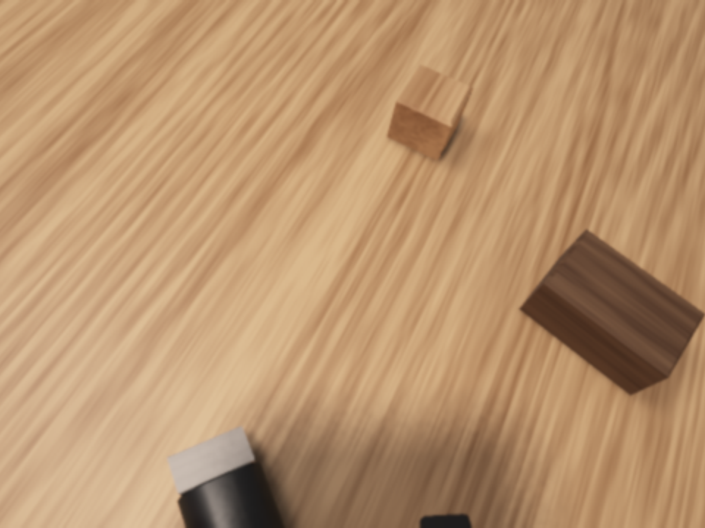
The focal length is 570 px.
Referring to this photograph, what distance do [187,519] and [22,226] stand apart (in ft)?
0.35

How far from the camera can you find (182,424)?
16.0cm

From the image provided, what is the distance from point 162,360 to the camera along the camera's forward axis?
0.17 m

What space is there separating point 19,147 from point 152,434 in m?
0.11

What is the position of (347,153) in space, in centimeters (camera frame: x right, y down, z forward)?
(-0.2, -4.1, 21.1)

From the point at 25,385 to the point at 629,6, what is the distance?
293 mm

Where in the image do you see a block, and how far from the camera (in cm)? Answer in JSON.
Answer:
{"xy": [613, 314], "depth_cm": 16.8}

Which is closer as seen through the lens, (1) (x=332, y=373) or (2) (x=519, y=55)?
(1) (x=332, y=373)

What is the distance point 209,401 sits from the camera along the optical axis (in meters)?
0.16

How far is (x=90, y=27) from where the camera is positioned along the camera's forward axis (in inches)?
8.84

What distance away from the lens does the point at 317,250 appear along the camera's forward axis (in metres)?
0.19

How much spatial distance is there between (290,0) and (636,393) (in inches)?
7.99

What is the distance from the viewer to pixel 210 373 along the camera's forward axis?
16.8cm

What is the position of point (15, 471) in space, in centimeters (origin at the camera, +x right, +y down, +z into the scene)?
(-8.8, 5.4, 14.9)

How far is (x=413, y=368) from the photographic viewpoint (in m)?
0.18

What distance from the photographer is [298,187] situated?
202mm

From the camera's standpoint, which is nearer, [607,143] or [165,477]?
[165,477]
